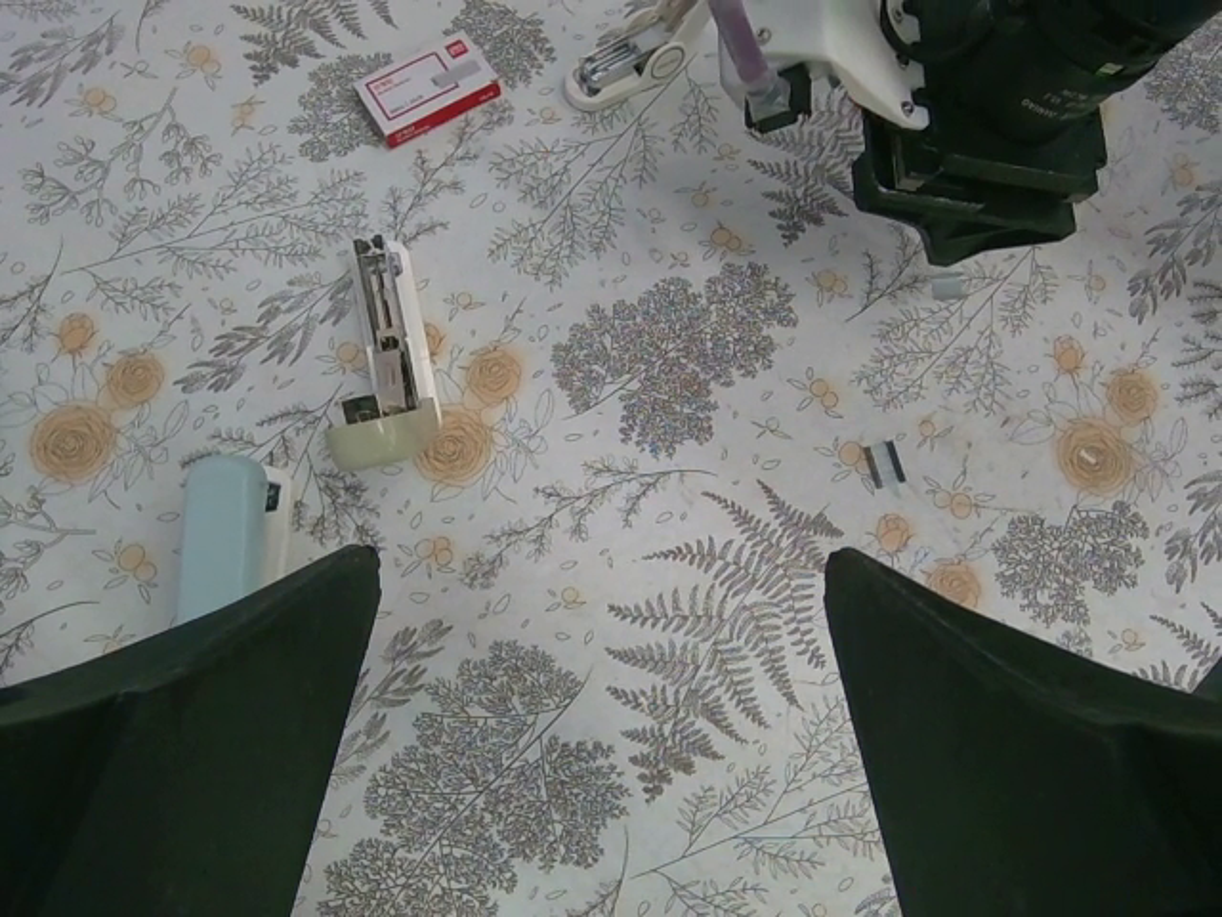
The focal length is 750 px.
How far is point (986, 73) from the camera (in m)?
0.260
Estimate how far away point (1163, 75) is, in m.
0.429
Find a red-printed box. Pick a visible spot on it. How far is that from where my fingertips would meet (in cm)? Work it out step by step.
Where the fingertips would meet: at (596, 561), depth ≈ 14.9 cm
Red-printed box: at (447, 77), depth ≈ 39.2 cm
Ahead = object depth − fingertip depth = 39.2 − 14.9 = 24.3 cm
Right of the fingertips ≈ -8.5 cm
Down from the fingertips ≈ -22.7 cm
Straight-line distance = √(ahead² + right² + down²) = √(24.3² + (-8.5)² + (-22.7)²) = 34.3 cm
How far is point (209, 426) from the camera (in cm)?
35.8
